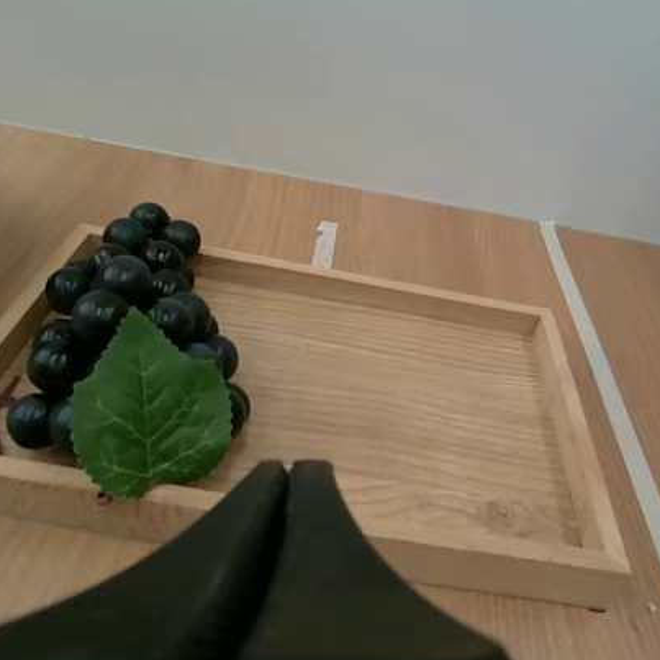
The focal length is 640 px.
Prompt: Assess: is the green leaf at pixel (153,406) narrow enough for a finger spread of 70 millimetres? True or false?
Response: true

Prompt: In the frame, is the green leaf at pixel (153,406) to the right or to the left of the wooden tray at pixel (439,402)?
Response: left

